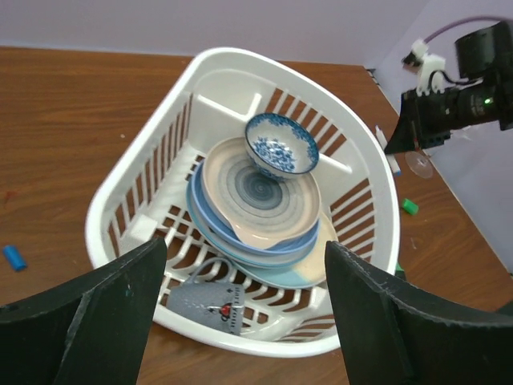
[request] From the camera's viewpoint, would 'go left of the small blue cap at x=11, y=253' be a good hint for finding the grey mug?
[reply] no
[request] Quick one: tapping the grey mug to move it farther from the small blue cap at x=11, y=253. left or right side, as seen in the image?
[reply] left
